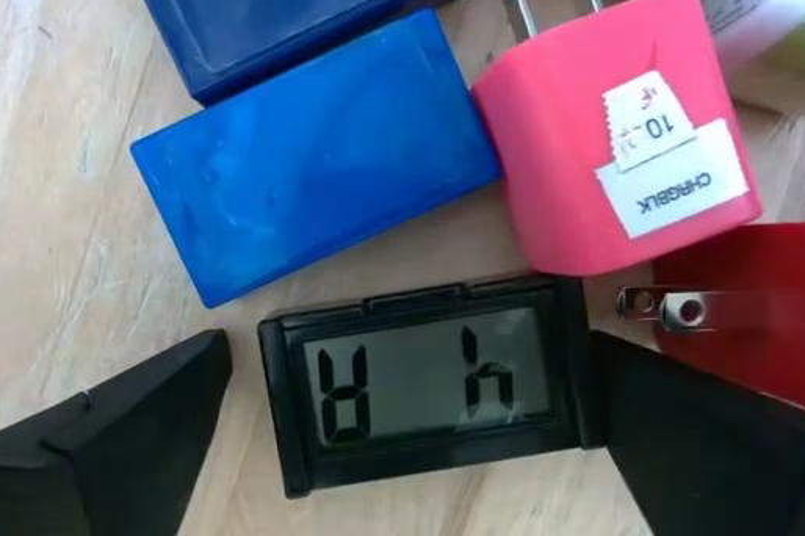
The estimated width of the grey screen is 3.2 cm.
From the viewpoint of this photo, the glossy blue rectangular block is 8.8 cm away.
Seen from the camera, the grey screen lies at a depth of 9.1 cm.
The estimated length of the grey screen is 5.8 cm.
The white label sits 7.1 cm from the camera.
